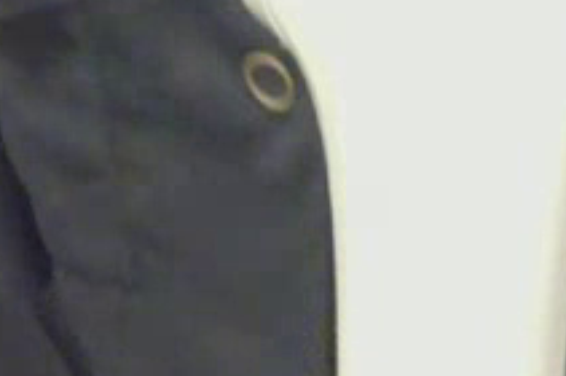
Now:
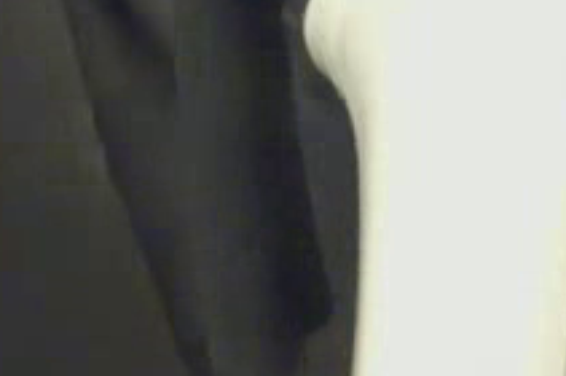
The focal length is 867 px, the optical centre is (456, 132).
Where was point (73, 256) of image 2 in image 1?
out of view
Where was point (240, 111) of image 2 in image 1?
out of view
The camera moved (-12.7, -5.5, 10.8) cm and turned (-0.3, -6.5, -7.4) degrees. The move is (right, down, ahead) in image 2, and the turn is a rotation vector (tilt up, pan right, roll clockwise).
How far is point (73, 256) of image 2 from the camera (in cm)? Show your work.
Match in image 1: out of view, so can't triangulate
Estimated depth ≈ 89.7 cm
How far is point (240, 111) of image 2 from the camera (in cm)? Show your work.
Match in image 1: out of view, so can't triangulate
Estimated depth ≈ 31.6 cm
